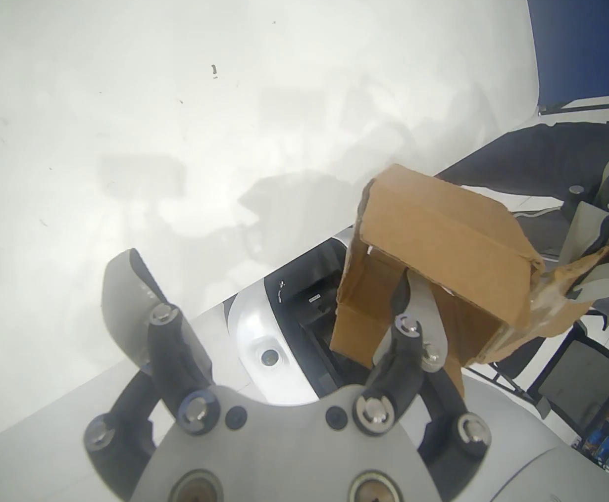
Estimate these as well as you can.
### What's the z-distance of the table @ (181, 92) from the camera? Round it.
21 cm.

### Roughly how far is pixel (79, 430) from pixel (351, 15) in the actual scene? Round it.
165 cm.

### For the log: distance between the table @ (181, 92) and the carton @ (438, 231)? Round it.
24 cm.

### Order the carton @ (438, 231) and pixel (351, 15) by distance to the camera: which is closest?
The carton @ (438, 231).

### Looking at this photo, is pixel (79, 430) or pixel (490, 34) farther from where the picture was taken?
Pixel (79, 430).

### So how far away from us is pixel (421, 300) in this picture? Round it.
10 cm.

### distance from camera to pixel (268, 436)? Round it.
5 cm.

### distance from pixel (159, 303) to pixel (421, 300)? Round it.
10 cm.

